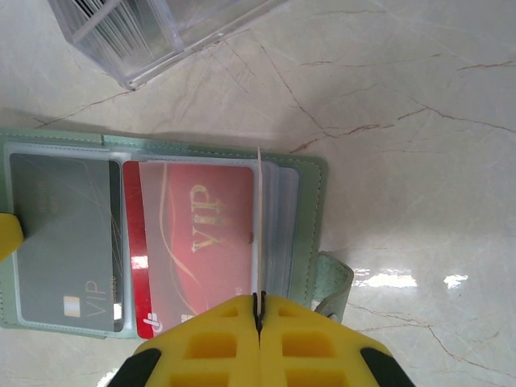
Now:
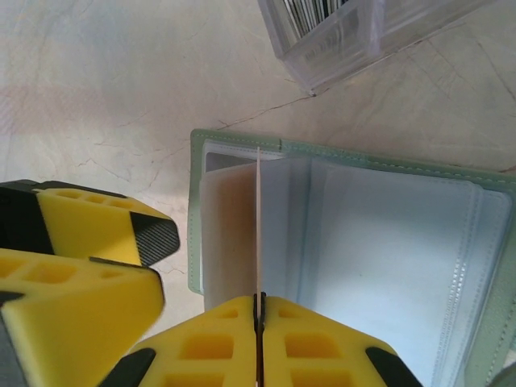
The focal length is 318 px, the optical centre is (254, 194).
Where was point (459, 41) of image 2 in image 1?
[247, 43]
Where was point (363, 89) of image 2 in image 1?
[177, 84]
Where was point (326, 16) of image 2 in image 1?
[107, 0]
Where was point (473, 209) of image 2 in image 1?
[273, 185]
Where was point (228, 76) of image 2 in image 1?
[40, 68]
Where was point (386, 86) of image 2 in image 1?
[197, 81]
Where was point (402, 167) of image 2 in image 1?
[219, 154]
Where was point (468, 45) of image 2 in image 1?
[254, 47]
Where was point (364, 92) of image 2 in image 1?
[179, 86]
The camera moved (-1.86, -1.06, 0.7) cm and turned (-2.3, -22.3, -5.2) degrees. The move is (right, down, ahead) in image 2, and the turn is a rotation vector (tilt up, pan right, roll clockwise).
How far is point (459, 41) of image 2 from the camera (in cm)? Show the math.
In image 1: (247, 43)
Lens distortion: small
Without the rotation = (247, 43) rotated by (2.3, 22.3, 5.2) degrees = (394, 20)
Disparity in x = 394 - 459 = -65 px
Pixels from centre = 394 - 254 = 140 px
Depth = (focal length · move right - pixels from centre · move ahead) / disparity = (318 · (-1.86) - 140 · 0.7) / (-65) = (-591.48 - 98) / (-65) = -689.48 / (-65) = 10.6 cm
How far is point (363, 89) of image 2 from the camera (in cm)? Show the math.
In image 1: (177, 84)
Lens distortion: small
Without the rotation = (177, 84) rotated by (2.3, 22.3, 5.2) degrees = (313, 70)
Disparity in x = 313 - 363 = -50 px
Pixels from centre = 313 - 254 = 59 px
Depth = (focal length · move right - pixels from centre · move ahead) / disparity = (318 · (-1.86) - 59 · 0.7) / (-50) = (-591.48 - 41.3) / (-50) = -632.78 / (-50) = 12.7 cm
